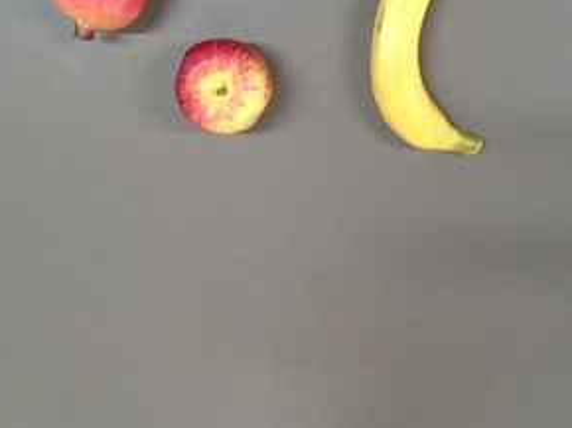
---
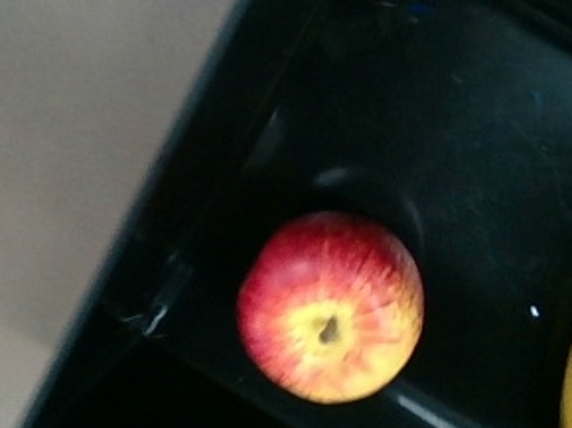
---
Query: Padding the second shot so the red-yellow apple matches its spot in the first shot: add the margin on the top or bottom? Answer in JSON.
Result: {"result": "bottom"}
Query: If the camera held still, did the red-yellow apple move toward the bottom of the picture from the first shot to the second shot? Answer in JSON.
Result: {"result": "yes"}
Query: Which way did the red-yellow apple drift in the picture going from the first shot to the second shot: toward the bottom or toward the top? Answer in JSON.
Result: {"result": "toward the bottom"}
